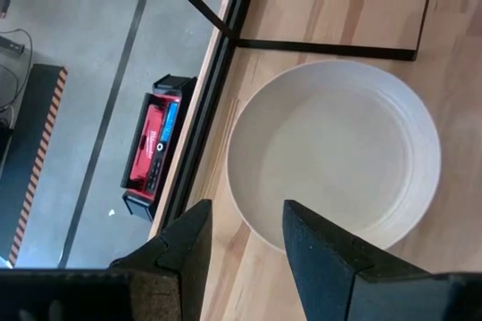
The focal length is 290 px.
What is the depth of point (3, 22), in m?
2.662
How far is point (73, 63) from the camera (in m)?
2.051
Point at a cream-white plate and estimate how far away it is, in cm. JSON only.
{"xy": [333, 150], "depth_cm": 30.2}
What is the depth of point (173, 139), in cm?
101.7
